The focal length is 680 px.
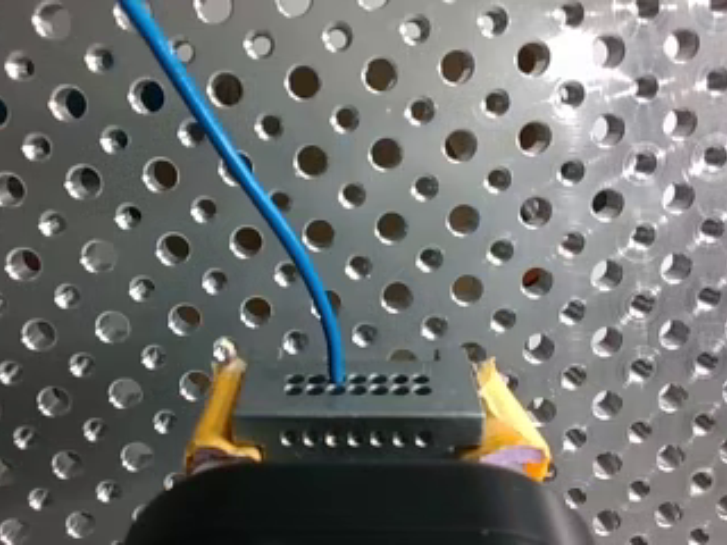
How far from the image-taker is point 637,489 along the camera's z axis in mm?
219

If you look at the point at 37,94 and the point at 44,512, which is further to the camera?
the point at 44,512

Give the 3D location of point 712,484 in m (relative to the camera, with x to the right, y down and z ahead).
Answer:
(0.110, 0.067, 0.218)

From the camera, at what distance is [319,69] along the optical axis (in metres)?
0.18

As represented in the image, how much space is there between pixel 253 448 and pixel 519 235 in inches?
4.36

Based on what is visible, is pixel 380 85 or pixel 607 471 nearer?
pixel 380 85

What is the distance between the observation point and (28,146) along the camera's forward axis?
17.8 cm

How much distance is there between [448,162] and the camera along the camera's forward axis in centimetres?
18.7

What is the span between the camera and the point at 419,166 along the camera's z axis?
0.19 meters

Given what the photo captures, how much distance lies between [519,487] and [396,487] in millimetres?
15

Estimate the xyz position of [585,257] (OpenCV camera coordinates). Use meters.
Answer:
(0.063, -0.004, 0.197)

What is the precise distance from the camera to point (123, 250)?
7.27 inches

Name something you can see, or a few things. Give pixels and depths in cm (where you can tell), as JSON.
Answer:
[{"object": "table", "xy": [655, 171], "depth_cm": 19.3}, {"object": "blue cable", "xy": [251, 185]}]

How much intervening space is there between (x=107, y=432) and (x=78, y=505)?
0.03 metres

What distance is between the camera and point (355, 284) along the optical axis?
193 millimetres

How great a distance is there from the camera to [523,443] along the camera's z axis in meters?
0.12

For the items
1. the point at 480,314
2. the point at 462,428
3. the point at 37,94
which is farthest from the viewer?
the point at 480,314

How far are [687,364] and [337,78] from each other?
0.435 ft
